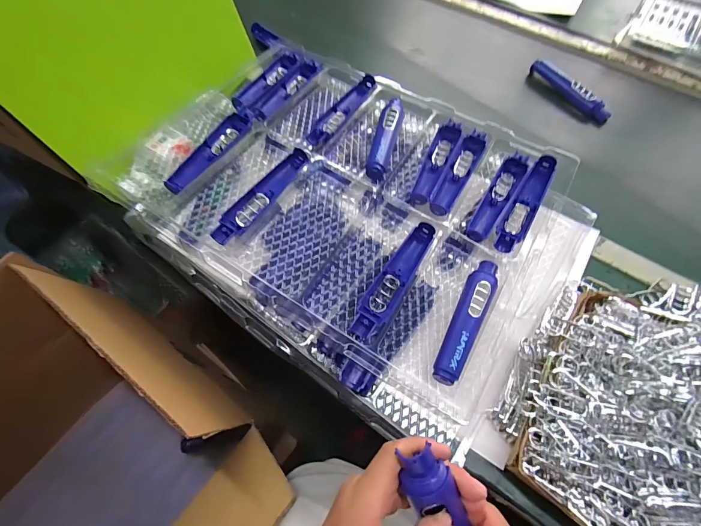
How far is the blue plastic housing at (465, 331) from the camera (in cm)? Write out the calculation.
Edge pixels: (491, 261), (440, 383)
Real size ≈ 16.5 cm
Size in the image = √((491 − 440)² + (383 − 261)²) = 132 px
Focal length ≈ 350 px
Depth = focal length × real size ÷ size in the image = 350 × 16.5 ÷ 132 = 43.8 cm
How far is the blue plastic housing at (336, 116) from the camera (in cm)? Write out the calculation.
Edge pixels: (373, 76), (308, 145)
Real size ≈ 15.3 cm
Size in the image = √((373 − 308)² + (145 − 76)²) = 95 px
Depth = focal length × real size ÷ size in the image = 350 × 15.3 ÷ 95 = 56.4 cm
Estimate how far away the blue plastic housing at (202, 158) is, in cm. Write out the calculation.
Edge pixels: (169, 191), (246, 116)
Real size ≈ 15.3 cm
Size in the image = √((246 − 169)² + (191 − 116)²) = 107 px
Depth = focal length × real size ÷ size in the image = 350 × 15.3 ÷ 107 = 50.0 cm
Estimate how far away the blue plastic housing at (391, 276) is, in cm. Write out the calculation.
Edge pixels: (427, 222), (357, 341)
Real size ≈ 17.6 cm
Size in the image = √((427 − 357)² + (341 − 222)²) = 138 px
Depth = focal length × real size ÷ size in the image = 350 × 17.6 ÷ 138 = 44.6 cm
